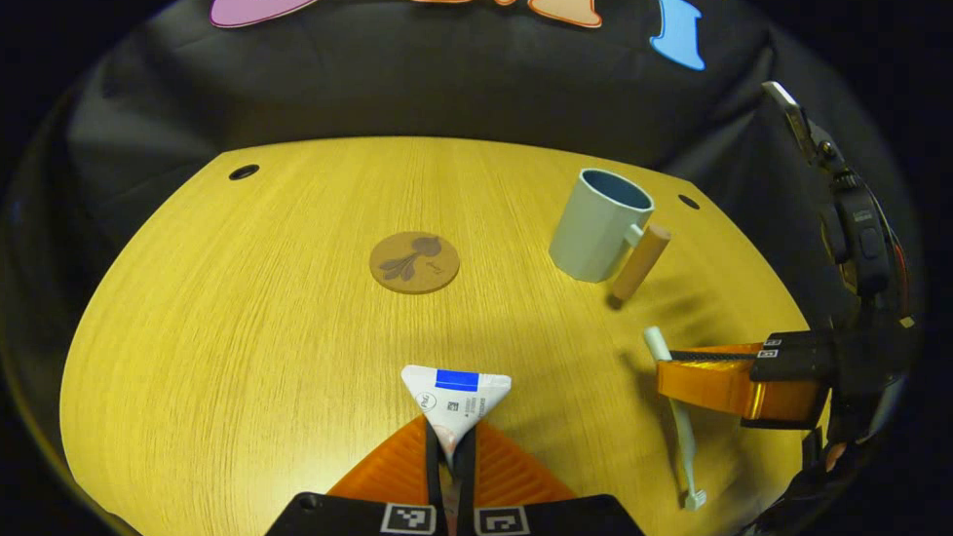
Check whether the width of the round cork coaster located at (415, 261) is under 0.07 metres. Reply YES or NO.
NO.
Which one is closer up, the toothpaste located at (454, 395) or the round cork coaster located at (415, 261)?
Comparing the toothpaste located at (454, 395) with the round cork coaster located at (415, 261), the nearer to the camera is the toothpaste.
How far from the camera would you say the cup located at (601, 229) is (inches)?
Looking through the camera, the cup located at (601, 229) is about 10 inches away.
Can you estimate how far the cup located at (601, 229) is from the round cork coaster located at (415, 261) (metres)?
The round cork coaster located at (415, 261) and the cup located at (601, 229) are 0.18 metres apart.
